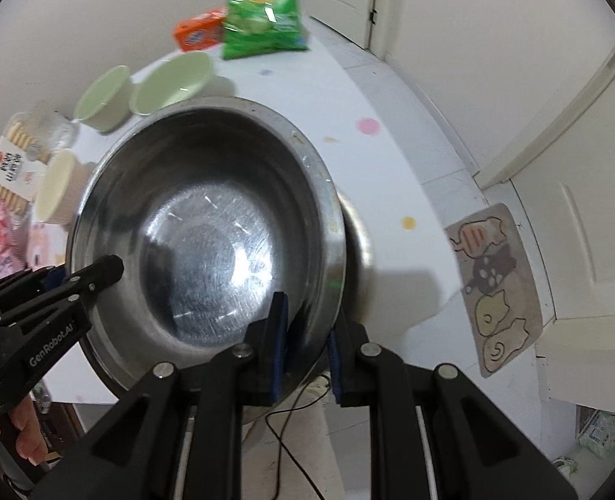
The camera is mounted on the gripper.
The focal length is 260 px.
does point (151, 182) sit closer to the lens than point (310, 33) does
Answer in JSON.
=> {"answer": true}
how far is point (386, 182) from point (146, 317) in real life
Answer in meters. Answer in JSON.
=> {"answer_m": 0.234}
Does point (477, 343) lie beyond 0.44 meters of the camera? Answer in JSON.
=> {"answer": true}
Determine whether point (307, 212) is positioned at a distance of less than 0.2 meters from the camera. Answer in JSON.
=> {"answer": true}
